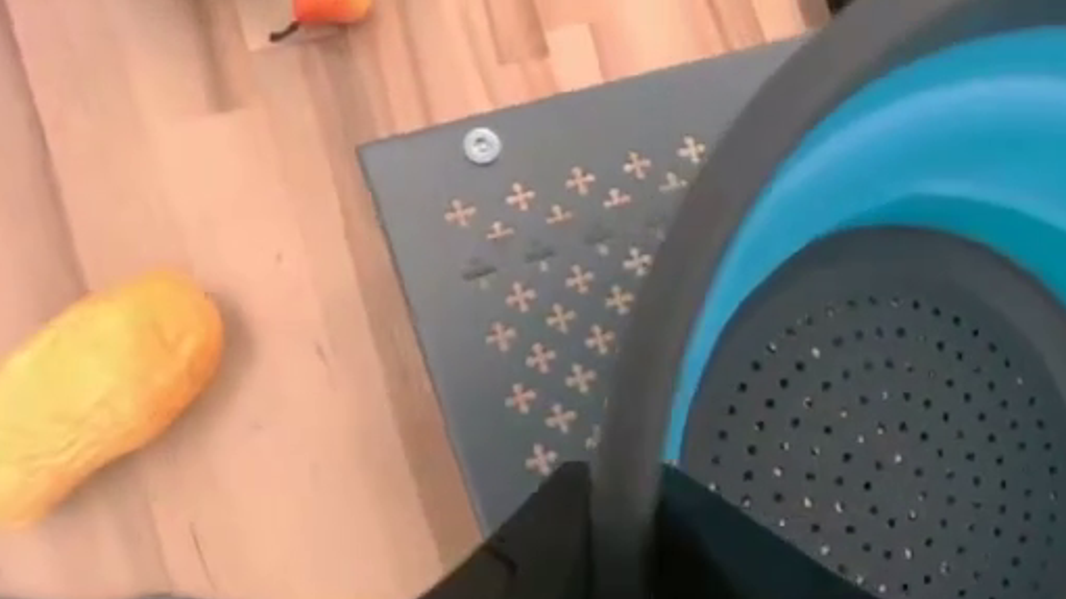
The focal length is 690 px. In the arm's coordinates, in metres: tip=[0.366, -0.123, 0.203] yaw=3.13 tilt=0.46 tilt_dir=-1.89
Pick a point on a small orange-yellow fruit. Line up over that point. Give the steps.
Small orange-yellow fruit: pixel (97, 385)
Going straight down, the gripper lands at: (522, 448)
Offset right in the image ~ -0.162 m
Offset up in the image ~ 0.025 m
Image right, in the arm's axes = (cos(yaw), sin(yaw)) = (cos(3.13), sin(3.13)) = (-1.000, 0.012)
Image up, in the arm's axes = (-sin(yaw), cos(yaw)) = (-0.012, -1.000)
Move = offset right * image right + offset up * image up = -0.162 * (-1.000, 0.012) + 0.025 * (-0.012, -1.000) = (0.162, -0.027) m
Goal = tip + move = (0.366, -0.123) + (0.162, -0.027) = (0.528, -0.150) m
Length of the move = sqrt(0.162**2 + (-0.027)**2) = 0.164 m
Already lined up (within 0.02 m)? 0.164 >= 0.02, so no
